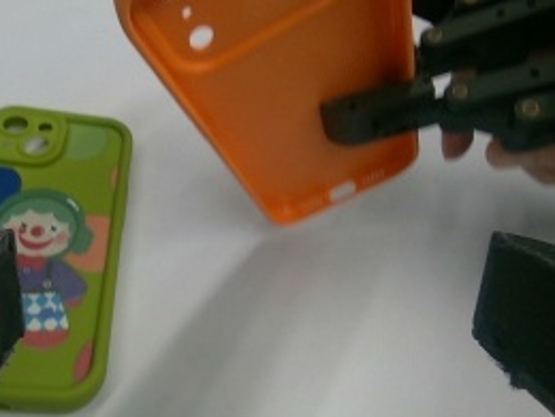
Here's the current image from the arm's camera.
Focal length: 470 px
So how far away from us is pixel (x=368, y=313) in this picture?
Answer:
23.7cm
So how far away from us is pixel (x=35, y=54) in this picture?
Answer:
27.6cm
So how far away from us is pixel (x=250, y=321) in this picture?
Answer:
21.2cm
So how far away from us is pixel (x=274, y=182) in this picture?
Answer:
21.6cm
